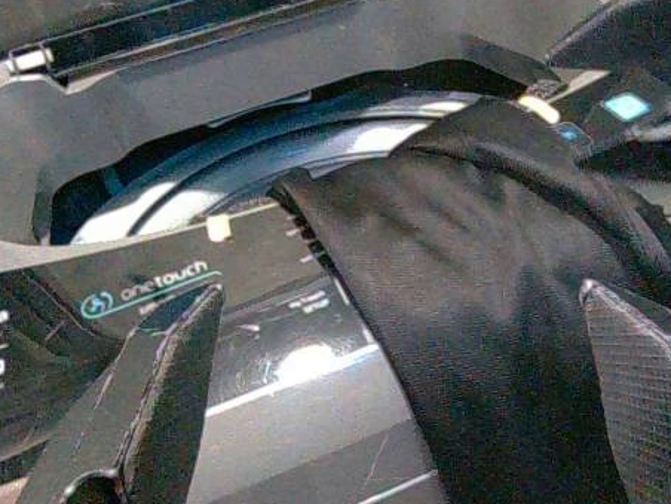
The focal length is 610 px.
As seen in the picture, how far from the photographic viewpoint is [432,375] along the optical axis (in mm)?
198

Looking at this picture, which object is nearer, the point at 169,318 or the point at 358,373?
the point at 169,318

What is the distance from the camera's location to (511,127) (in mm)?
242

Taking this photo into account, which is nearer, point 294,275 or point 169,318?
point 169,318

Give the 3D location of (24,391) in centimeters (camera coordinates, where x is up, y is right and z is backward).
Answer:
(-4.7, -10.4, -20.1)

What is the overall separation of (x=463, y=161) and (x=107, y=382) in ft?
0.62

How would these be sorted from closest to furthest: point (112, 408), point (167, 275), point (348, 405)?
point (112, 408), point (348, 405), point (167, 275)

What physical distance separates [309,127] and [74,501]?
524 mm

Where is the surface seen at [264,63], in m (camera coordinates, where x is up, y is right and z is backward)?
(0.157, -0.059, -0.493)

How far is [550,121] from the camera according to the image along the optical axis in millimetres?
261

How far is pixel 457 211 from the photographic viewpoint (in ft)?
0.75

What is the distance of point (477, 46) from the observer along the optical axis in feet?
1.63

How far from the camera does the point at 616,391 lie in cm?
9.7

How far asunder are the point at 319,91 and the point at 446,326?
1.249 ft

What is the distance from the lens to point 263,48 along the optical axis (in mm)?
487

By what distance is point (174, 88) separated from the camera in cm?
47.6

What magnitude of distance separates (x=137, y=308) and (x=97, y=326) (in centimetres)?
1.5

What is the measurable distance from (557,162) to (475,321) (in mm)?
72

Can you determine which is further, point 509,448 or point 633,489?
point 509,448

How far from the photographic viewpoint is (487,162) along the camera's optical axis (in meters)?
0.24

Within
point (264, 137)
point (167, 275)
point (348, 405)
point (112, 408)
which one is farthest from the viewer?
point (264, 137)

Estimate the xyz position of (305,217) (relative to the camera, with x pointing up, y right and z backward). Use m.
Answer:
(0.013, -0.012, -0.229)

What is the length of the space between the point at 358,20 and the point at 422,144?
29.0 centimetres
